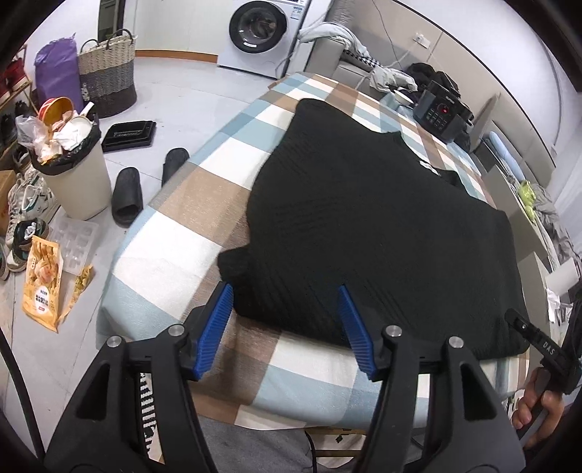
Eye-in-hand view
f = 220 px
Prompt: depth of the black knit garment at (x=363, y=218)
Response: about 0.223m

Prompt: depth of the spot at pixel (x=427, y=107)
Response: about 0.824m

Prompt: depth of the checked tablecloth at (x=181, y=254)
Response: about 0.175m

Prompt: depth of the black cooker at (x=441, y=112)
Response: about 0.779m

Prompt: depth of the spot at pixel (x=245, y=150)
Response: about 0.271m

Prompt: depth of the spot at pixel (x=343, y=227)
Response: about 0.208m

